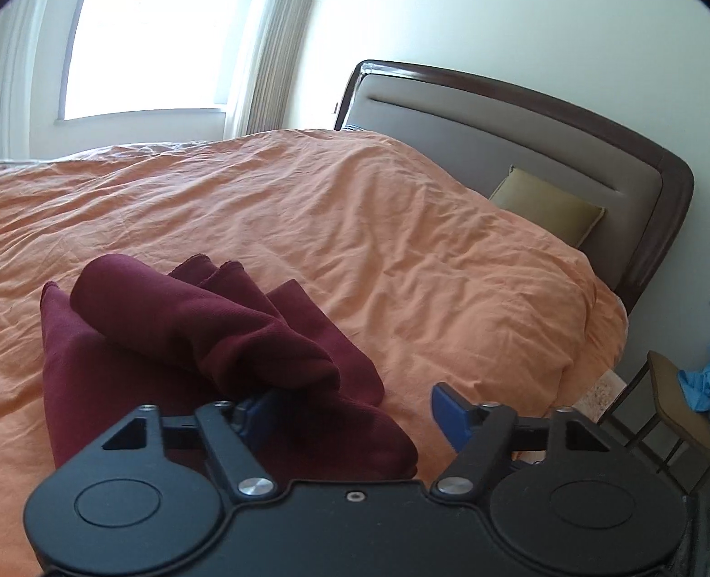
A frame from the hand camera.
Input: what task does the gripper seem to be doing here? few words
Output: Folding or handling a garment
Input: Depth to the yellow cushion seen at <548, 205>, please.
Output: 947 mm
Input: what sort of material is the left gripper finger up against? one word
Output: Fabric
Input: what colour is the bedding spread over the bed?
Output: The bedding is orange.
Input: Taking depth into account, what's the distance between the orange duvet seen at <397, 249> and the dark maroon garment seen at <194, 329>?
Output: 403 mm
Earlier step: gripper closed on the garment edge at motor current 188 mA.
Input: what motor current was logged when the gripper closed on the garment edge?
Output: The logged motor current was 188 mA.
